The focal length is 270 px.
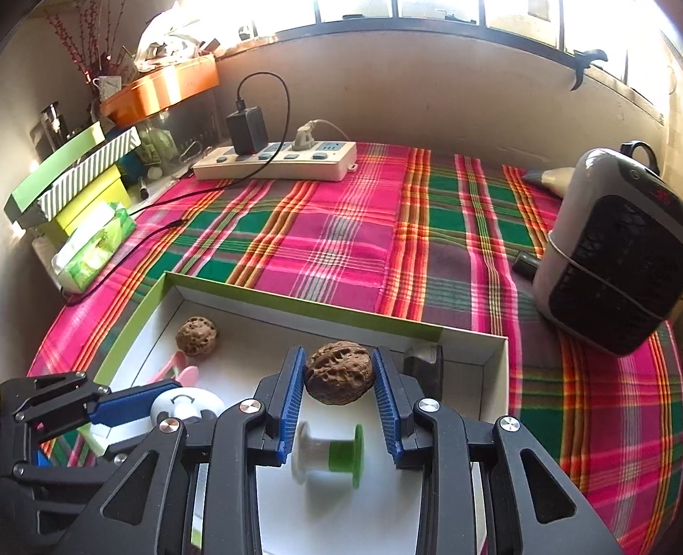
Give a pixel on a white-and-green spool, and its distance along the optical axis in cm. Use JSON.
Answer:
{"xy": [329, 453], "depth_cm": 10.6}

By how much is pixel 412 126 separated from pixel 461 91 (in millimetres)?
109

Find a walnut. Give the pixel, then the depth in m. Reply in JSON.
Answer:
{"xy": [340, 371], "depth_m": 0.102}

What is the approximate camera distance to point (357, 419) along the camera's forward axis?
0.137 meters

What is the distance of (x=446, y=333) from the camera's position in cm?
13.5

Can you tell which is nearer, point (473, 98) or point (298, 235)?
point (298, 235)

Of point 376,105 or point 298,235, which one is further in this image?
point 376,105

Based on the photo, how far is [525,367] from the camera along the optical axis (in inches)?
5.69

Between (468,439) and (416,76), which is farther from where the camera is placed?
(416,76)

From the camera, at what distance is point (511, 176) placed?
317 mm

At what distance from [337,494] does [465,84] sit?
1.679 ft

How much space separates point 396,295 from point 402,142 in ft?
1.161

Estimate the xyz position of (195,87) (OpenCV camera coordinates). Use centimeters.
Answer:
(-27.2, -36.2, 36.8)

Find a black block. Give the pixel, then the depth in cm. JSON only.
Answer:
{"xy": [422, 365], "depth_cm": 12.9}

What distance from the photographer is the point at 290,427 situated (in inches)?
3.02

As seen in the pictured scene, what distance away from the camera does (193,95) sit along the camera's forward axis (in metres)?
0.374

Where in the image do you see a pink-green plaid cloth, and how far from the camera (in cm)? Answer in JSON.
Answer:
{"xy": [337, 254], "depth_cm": 22.9}

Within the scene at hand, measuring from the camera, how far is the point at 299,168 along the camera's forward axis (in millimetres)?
317

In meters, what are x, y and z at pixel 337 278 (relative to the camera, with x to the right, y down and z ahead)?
(-0.003, 0.001, 0.210)

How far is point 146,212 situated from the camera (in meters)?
0.341

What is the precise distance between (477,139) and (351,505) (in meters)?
0.499
